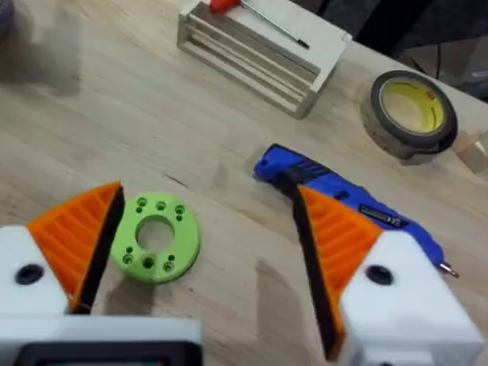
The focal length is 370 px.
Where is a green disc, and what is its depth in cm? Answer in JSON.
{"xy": [156, 267], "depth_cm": 34.2}
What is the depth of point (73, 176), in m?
0.39
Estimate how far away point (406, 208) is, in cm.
42.0
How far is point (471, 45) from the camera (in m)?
1.69
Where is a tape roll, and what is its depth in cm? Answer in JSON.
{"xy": [420, 135], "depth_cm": 43.2}
